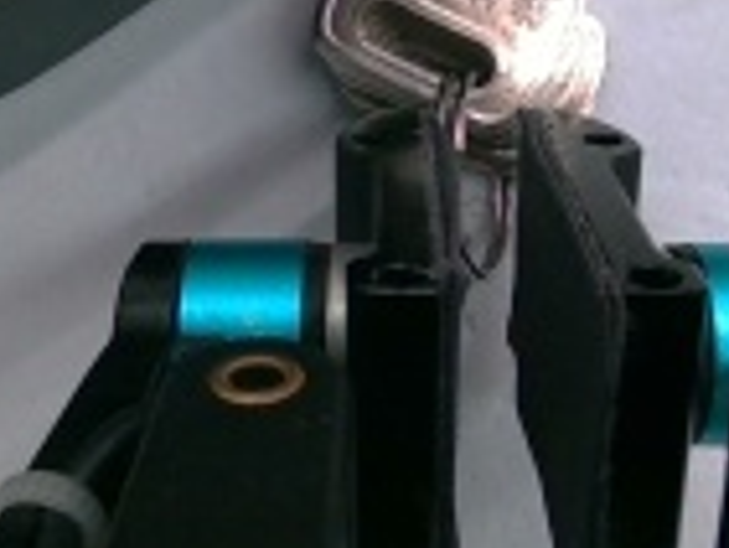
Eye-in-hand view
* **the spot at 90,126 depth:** 115 millimetres.
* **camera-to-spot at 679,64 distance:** 119 millimetres.
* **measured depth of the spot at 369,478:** 78 millimetres.
